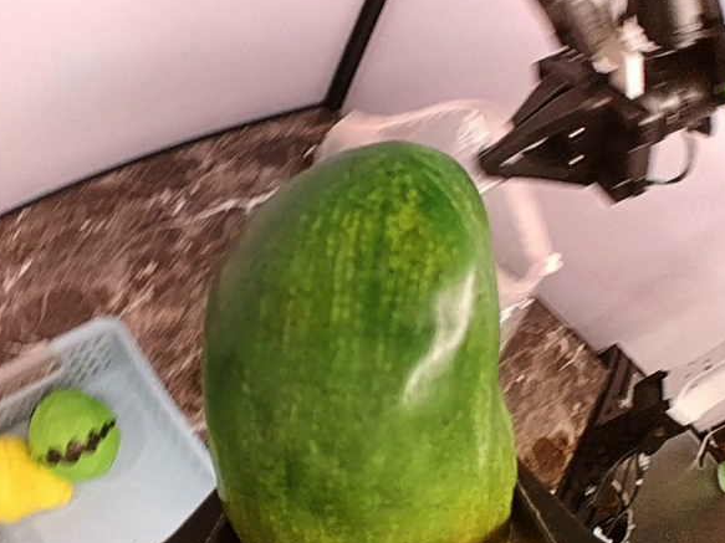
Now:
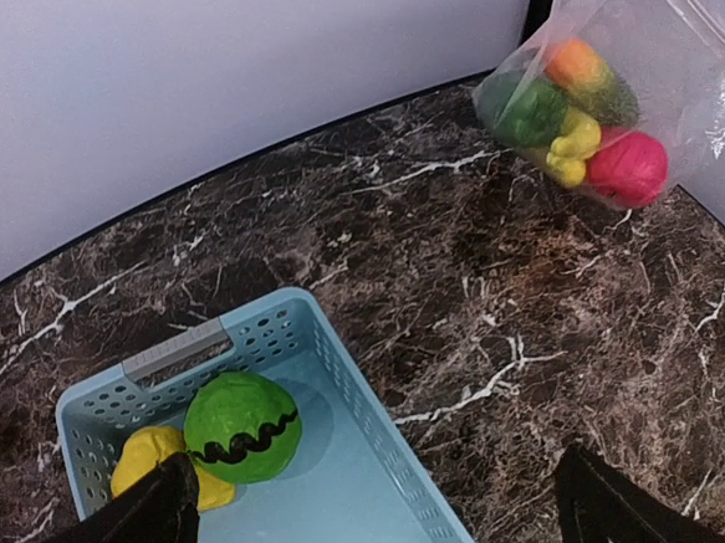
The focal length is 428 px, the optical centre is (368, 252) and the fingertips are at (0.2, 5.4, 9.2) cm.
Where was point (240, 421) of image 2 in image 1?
[72, 430]
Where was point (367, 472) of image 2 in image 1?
[176, 469]
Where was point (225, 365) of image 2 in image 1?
[56, 384]
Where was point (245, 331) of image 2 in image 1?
[69, 355]
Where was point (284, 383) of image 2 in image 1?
[103, 397]
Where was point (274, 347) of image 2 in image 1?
[93, 367]
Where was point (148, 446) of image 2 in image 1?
[2, 455]
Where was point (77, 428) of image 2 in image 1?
out of view
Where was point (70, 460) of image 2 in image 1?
out of view
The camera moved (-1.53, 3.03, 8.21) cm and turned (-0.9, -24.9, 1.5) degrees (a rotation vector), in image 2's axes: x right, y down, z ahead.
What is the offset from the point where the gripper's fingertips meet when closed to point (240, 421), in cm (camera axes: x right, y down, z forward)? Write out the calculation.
Match in image 1: (72, 430)
Lens distortion: too large to triangulate
Estimated depth ≈ 24.1 cm
Right of the camera ≈ -7.9 cm
Down from the camera ≈ 10.4 cm
Offset = (right, down, depth) - fingertips = (-7.9, 10.4, 24.1) - (0.2, 5.4, 9.2) = (-8.1, 5.0, 14.9) cm
Between the fingers? no
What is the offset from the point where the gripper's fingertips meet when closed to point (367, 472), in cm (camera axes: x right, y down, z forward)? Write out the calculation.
Match in image 1: (176, 469)
Lens distortion: too large to triangulate
Estimated depth ≈ 29.1 cm
Right of the camera ≈ -0.1 cm
Down from the camera ≈ 16.5 cm
Offset = (right, down, depth) - fingertips = (-0.1, 16.5, 29.1) - (0.2, 5.4, 9.2) = (-0.3, 11.1, 19.9) cm
Between the fingers? no
